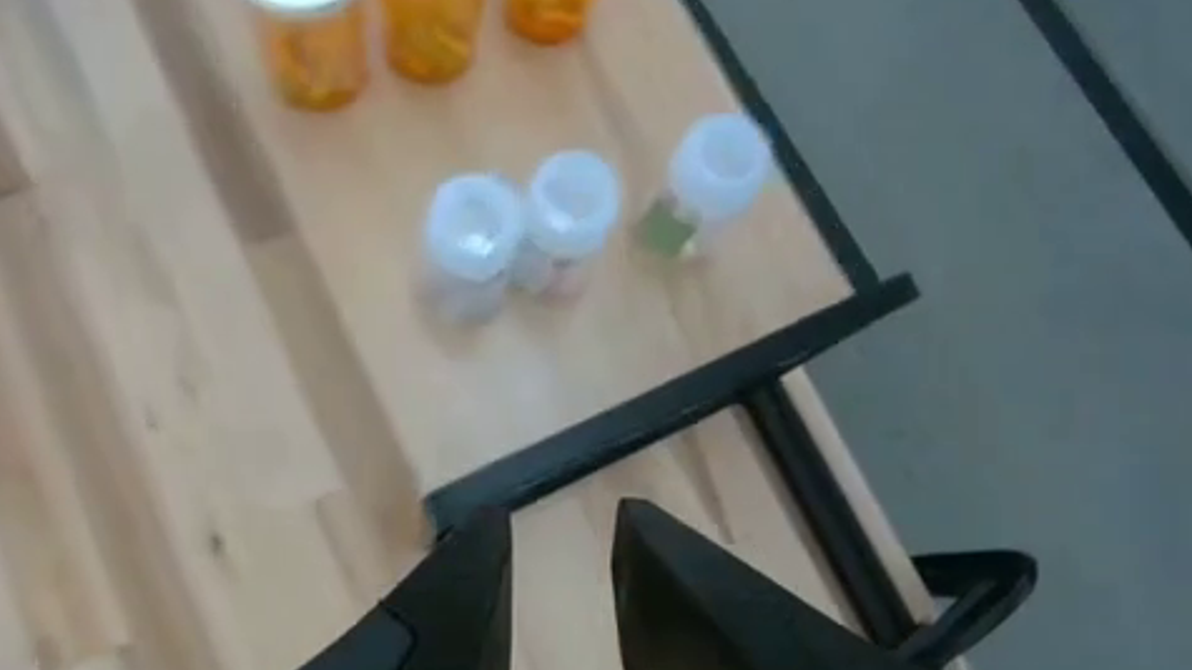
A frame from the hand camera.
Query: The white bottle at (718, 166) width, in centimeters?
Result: 3.0 centimeters
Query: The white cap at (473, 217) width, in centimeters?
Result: 3.0 centimeters
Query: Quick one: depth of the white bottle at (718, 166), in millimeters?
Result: 284 millimeters
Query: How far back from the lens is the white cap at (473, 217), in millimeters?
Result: 263 millimeters
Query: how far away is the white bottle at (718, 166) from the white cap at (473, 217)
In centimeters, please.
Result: 9.1 centimeters
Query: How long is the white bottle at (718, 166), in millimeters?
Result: 60 millimeters
